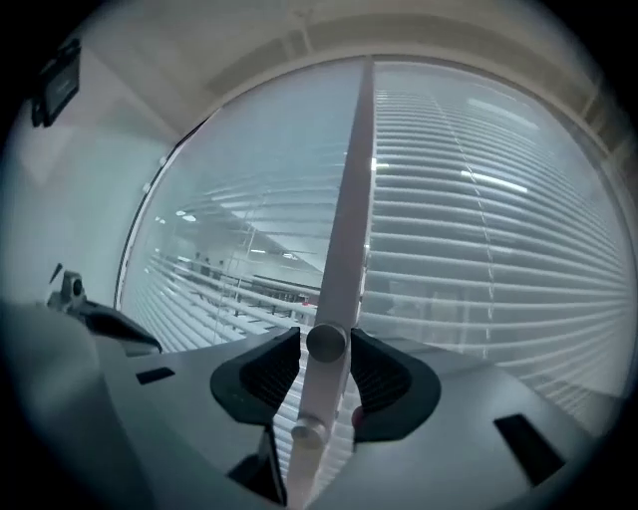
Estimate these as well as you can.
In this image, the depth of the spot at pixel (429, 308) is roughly 4.6 in.
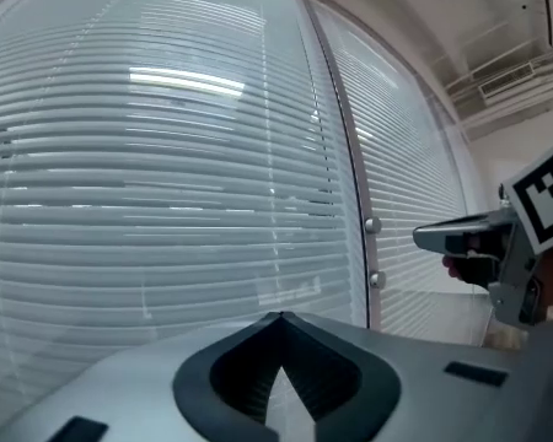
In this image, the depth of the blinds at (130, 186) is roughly 7.1 in.
